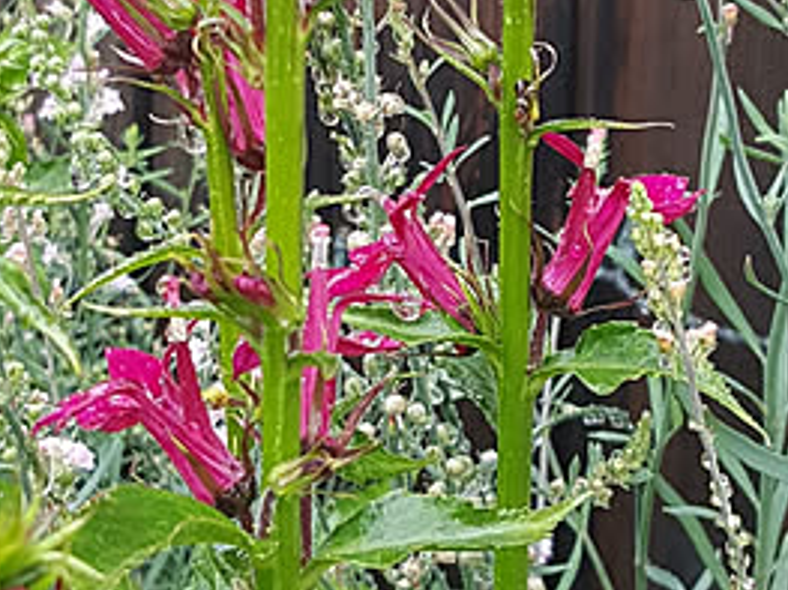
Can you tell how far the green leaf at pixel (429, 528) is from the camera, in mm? It's about 807 mm away.
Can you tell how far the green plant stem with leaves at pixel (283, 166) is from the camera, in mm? It's about 755 mm away.
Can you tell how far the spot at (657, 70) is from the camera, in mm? It's about 1518 mm away.
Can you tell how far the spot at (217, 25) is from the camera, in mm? It's about 775 mm away.
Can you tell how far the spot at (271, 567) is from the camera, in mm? It's about 789 mm away.
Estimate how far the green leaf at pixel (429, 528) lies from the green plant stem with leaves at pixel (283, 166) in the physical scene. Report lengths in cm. Around 10.8 cm, point to point.
